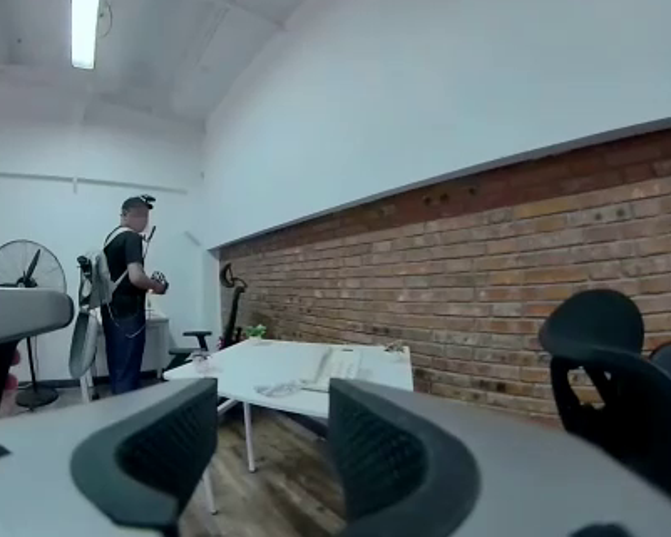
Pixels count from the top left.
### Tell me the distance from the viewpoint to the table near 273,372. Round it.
It's roughly 0.8 m from the lens.

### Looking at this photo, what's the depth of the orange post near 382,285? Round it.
I can't find the orange post in this picture.

